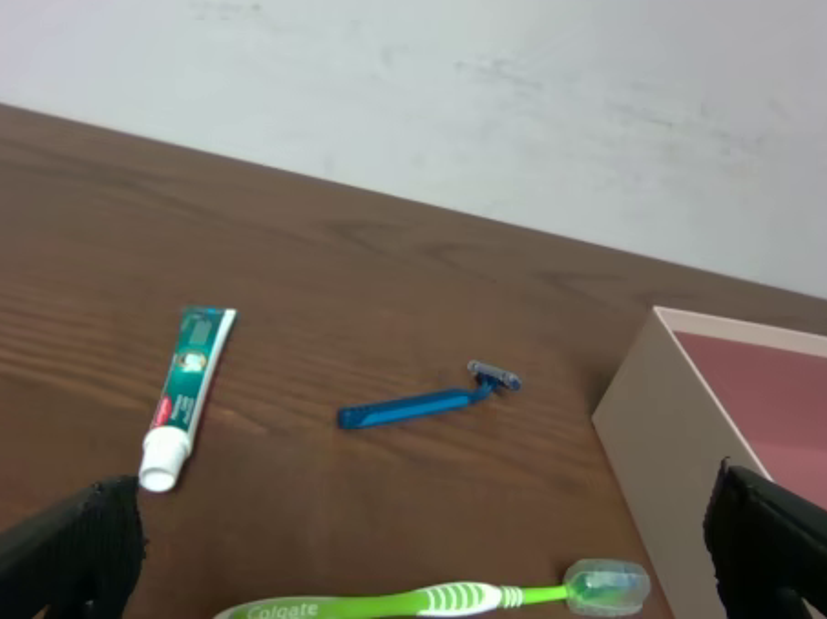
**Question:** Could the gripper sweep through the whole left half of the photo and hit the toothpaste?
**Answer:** Yes

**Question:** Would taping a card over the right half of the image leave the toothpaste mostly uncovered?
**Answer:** Yes

